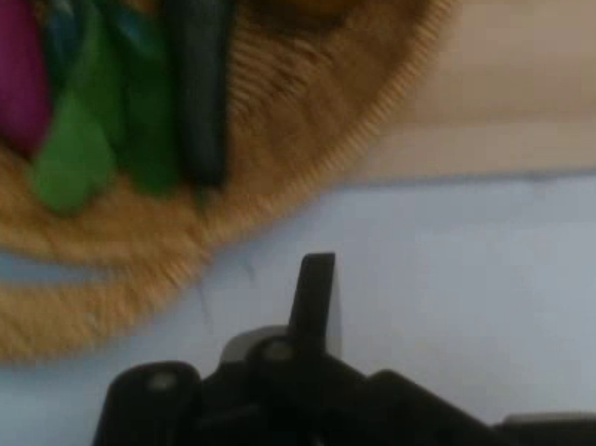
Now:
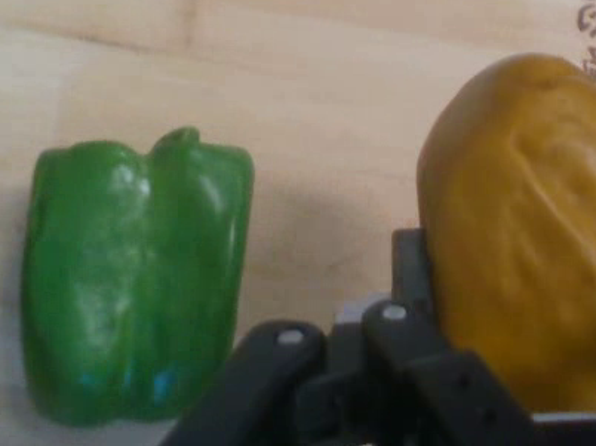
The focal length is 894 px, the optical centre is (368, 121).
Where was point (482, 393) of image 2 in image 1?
on the gripper
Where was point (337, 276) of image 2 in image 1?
out of view
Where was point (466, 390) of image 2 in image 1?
on the gripper
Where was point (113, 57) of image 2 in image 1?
out of view
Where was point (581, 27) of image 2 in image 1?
out of view
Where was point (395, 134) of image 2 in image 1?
out of view
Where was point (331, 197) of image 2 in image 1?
out of view
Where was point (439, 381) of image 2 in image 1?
on the gripper
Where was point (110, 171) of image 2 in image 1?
out of view
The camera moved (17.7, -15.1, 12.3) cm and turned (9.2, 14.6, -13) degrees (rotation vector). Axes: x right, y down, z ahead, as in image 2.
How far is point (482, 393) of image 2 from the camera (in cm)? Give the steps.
Match in image 1: it moves with the camera, so can't triangulate
Estimated depth: about 10.9 cm
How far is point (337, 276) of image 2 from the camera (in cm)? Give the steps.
Match in image 1: out of view, so can't triangulate
Estimated depth: about 31.6 cm
